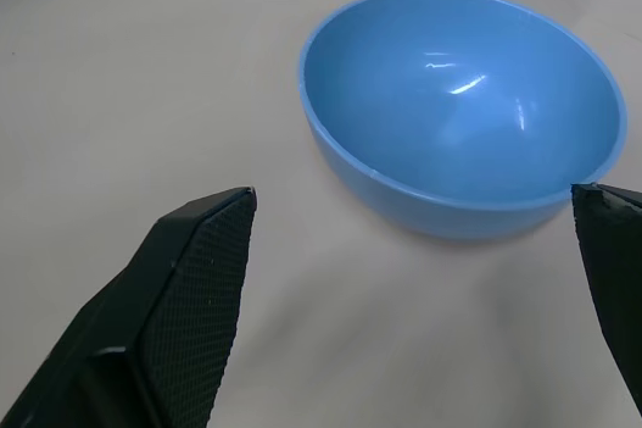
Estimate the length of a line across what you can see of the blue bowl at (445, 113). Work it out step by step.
Real size ≈ 12.1 cm
Edges: (306, 113), (625, 113)
Size in the image = 625 − 306 = 319 px
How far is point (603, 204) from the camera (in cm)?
8.8
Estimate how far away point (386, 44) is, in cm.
23.1
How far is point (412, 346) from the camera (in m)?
0.165
